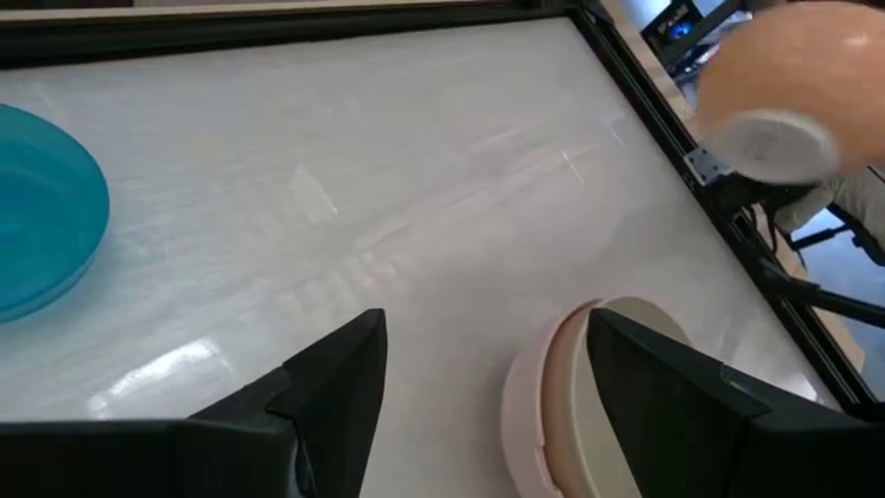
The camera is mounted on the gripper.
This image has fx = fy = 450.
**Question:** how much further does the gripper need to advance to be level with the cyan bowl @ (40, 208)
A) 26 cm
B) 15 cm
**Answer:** B

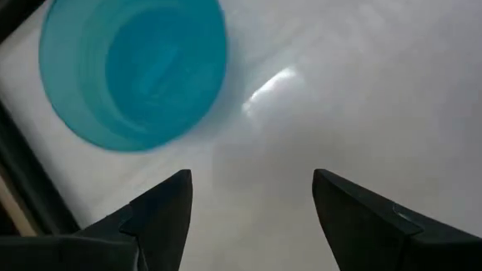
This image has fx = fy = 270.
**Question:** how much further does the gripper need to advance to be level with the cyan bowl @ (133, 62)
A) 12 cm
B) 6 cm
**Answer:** A

